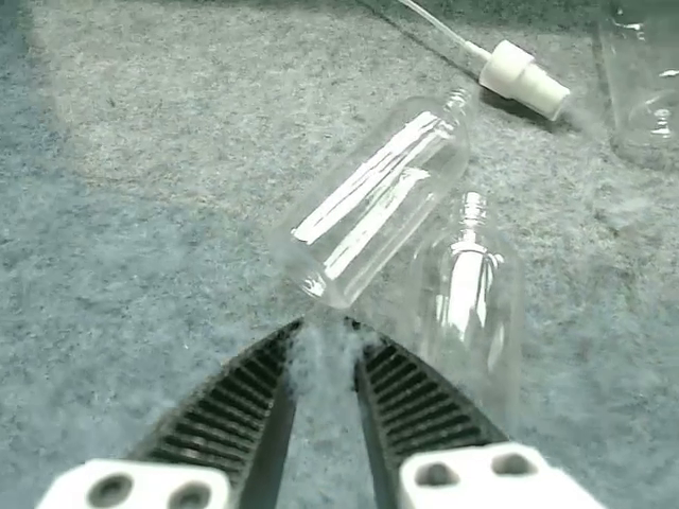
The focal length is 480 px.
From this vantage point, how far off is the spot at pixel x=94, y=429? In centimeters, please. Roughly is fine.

approx. 18 cm

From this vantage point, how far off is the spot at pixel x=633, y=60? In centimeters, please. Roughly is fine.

approx. 26 cm

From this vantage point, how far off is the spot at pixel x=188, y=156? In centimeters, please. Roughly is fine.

approx. 23 cm

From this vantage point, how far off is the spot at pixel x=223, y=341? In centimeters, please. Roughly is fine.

approx. 19 cm

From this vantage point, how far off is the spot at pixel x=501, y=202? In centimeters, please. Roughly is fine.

approx. 22 cm

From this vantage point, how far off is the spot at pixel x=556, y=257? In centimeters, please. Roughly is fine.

approx. 20 cm

